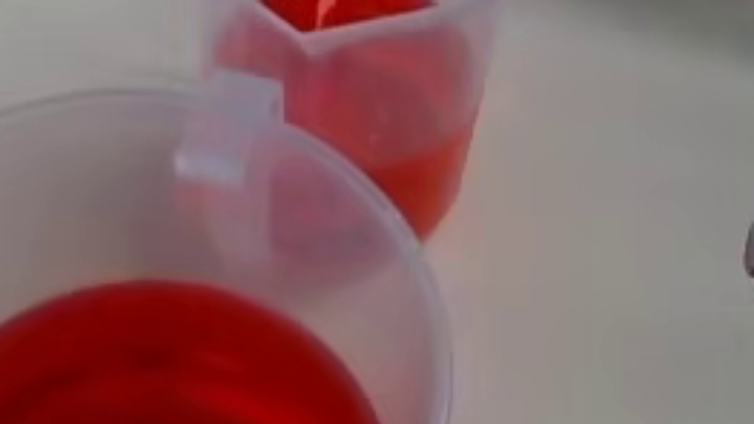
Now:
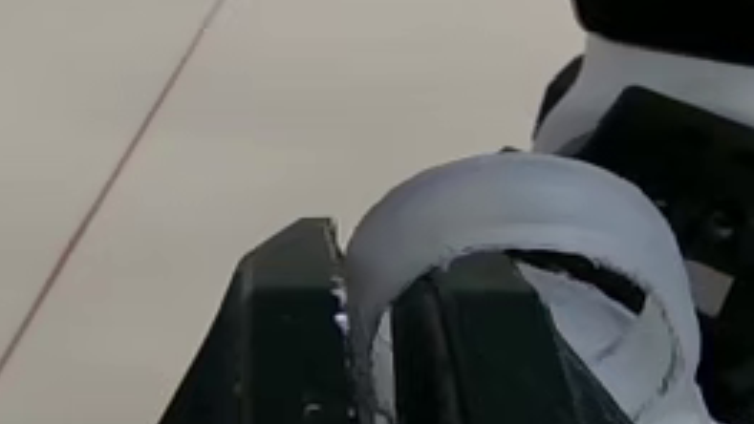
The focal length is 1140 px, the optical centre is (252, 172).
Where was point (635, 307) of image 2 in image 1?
on the gripper
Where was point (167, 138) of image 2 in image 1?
out of view
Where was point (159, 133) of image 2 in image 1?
out of view
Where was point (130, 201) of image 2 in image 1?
out of view
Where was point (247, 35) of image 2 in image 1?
out of view
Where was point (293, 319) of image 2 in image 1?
on the gripper
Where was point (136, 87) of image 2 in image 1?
out of view
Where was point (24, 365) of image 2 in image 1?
out of view
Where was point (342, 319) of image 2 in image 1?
on the gripper
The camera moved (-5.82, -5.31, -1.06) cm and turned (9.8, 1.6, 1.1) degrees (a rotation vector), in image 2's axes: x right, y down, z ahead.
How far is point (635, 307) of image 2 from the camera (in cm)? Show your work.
Same point in image 1: it moves with the camera, so can't triangulate
Depth ≈ 10.9 cm
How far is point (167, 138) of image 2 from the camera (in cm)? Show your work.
Same point in image 1: out of view, so can't triangulate
Depth ≈ 44.4 cm
